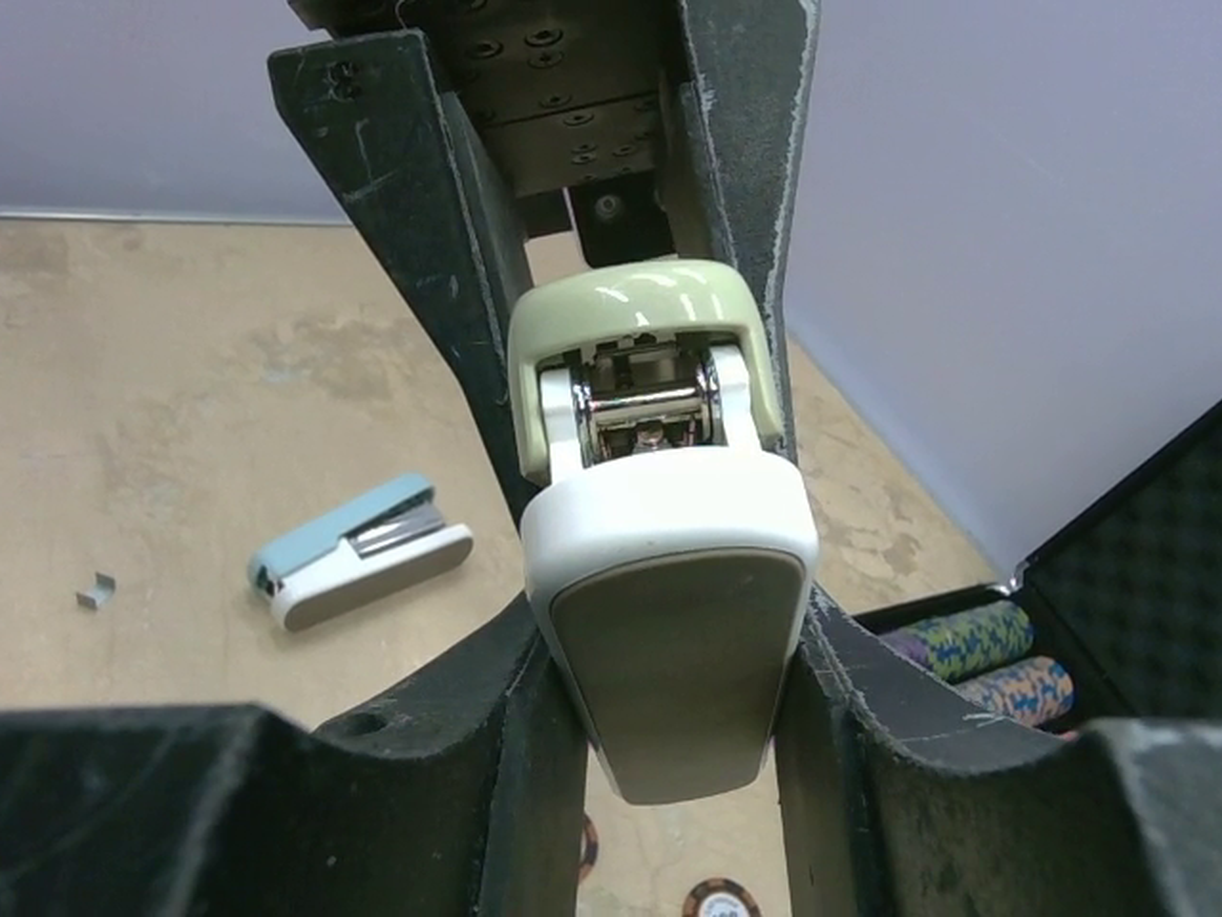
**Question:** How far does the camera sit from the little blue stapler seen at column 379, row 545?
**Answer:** Approximately 411 mm.

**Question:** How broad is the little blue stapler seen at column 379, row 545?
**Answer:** Something like 50 mm.

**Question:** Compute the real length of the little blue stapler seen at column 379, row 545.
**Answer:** Somewhere around 93 mm.

